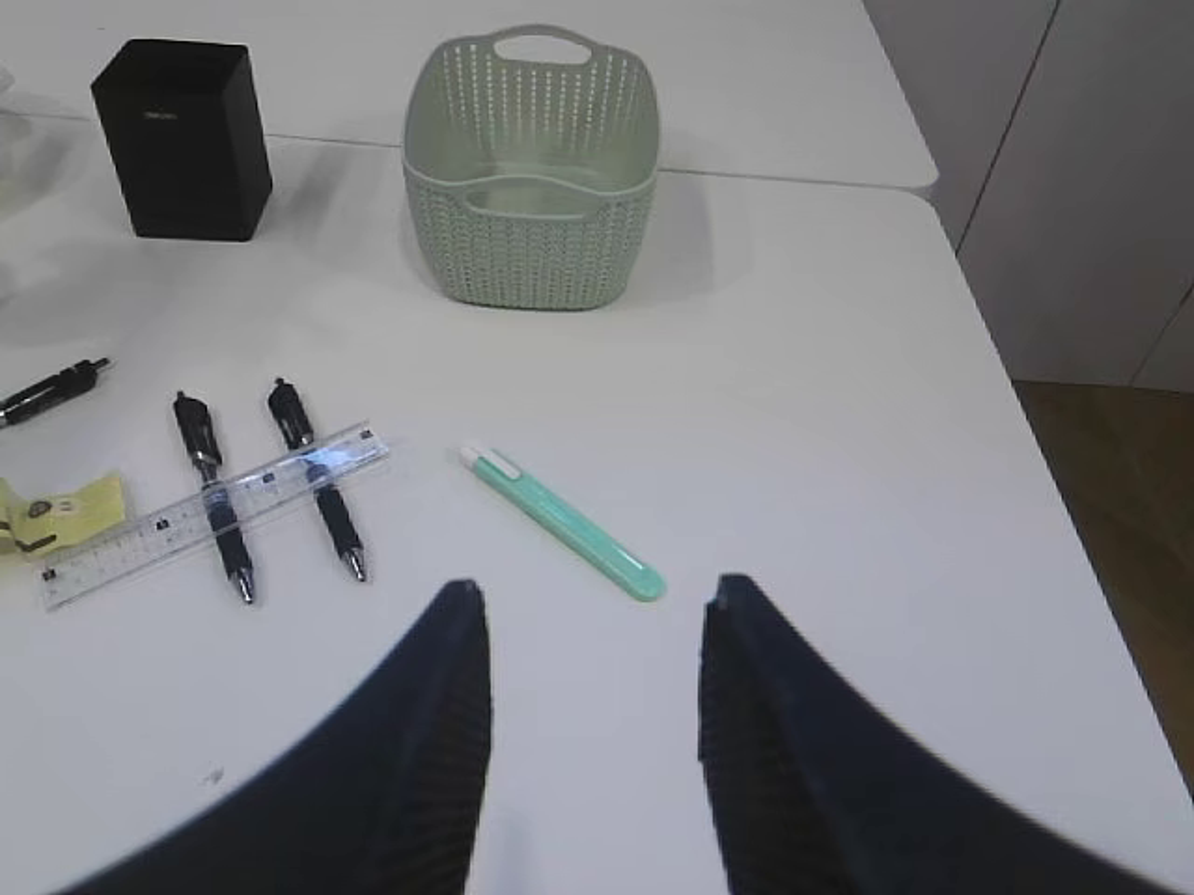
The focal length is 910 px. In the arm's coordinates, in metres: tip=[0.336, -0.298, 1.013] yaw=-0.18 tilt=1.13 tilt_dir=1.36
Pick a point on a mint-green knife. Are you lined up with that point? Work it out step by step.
Mint-green knife: pixel (562, 521)
Going straight down, the gripper lands: below the picture
Error right in the picture ≈ 0.010 m
Error up in the picture ≈ 0.188 m
Picture right, in the arm's axes = (cos(yaw), sin(yaw)) = (cos(-0.18), sin(-0.18)) = (0.984, -0.179)
Picture up, in the arm's axes = (-sin(yaw), cos(yaw)) = (0.179, 0.984)
Move = error right × picture right + error up × picture up = 0.010 × (0.984, -0.179) + 0.188 × (0.179, 0.984) = (0.043, 0.183) m
New position = tip + move = (0.336, -0.298) + (0.043, 0.183) = (0.379, -0.115) m
Length of the move = √(0.043² + 0.183²) = 0.188 m
Lined up (within 0.02 m)? 0.188 ≥ 0.02, so no
